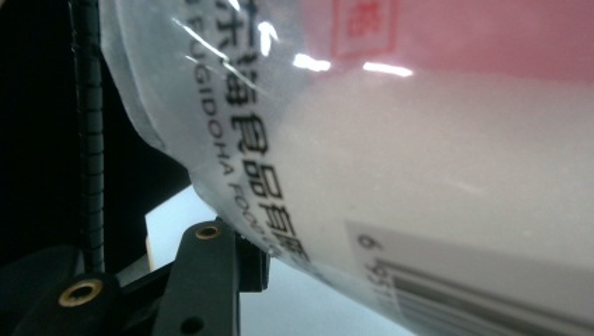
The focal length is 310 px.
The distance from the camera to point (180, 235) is 31 centimetres.
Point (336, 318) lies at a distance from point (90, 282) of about 16 centimetres.
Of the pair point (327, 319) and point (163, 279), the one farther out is point (327, 319).
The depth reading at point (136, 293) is 7 centimetres.
